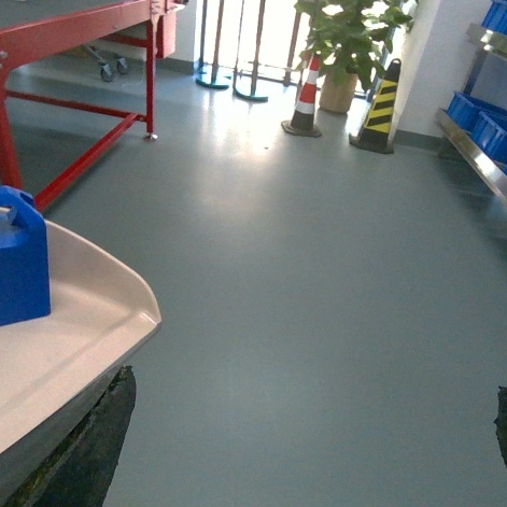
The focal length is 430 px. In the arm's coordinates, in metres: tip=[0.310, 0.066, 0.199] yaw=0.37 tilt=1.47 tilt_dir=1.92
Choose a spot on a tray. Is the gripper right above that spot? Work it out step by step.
Tray: at (50, 356)
Going straight down, the gripper lands: below the picture
Gap right in the picture ≈ -0.135 m
Gap up in the picture ≈ 0.120 m
Picture right, in the arm's axes = (cos(yaw), sin(yaw)) = (cos(0.37), sin(0.37)) = (0.932, 0.362)
Picture up, in the arm's axes = (-sin(yaw), cos(yaw)) = (-0.362, 0.932)
Move = gap right × picture right + gap up × picture up = -0.135 × (0.932, 0.362) + 0.120 × (-0.362, 0.932) = (-0.169, 0.063) m
Target = tip + move = (0.310, 0.066) + (-0.169, 0.063) = (0.141, 0.129) m
Length of the move = √((-0.169)² + 0.063²) = 0.180 m
Lined up (within 0.02 m)? 0.180 ≥ 0.02, so no
